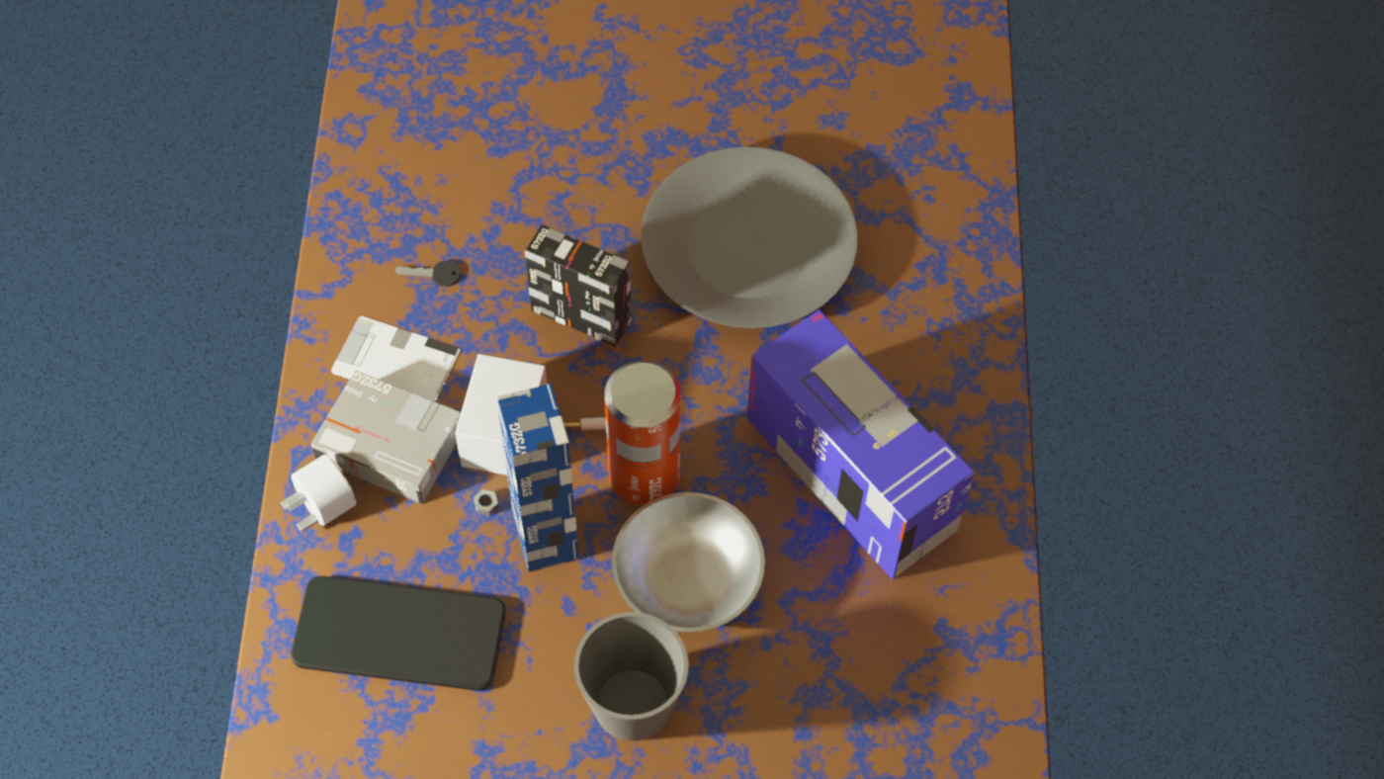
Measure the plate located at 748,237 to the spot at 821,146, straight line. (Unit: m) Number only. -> 0.11
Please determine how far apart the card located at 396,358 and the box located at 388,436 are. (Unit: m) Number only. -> 0.09
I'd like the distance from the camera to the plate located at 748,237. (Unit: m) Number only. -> 1.64
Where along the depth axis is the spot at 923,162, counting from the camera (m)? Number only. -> 1.68
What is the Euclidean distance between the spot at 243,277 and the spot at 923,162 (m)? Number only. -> 1.19
